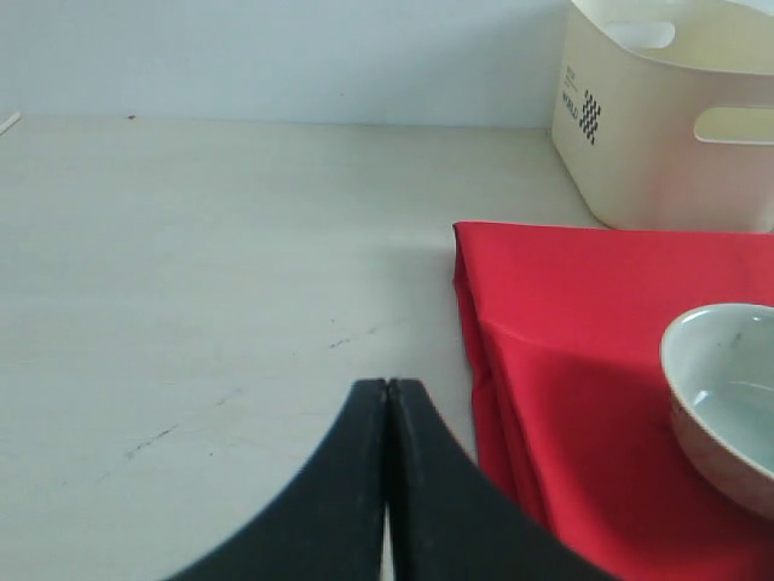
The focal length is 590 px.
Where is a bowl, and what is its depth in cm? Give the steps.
Position in the image: (726, 401)
Edges: (717, 304), (717, 488)
Size in pixels = 488 - 304 = 184 px
True size ~ 8.9 cm
Distance = focal length * true size / size in pixels = 590 * 8.9 / 184 = 28.5 cm
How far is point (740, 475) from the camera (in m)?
0.240
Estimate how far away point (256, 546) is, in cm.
6.3
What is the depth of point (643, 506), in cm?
25.6
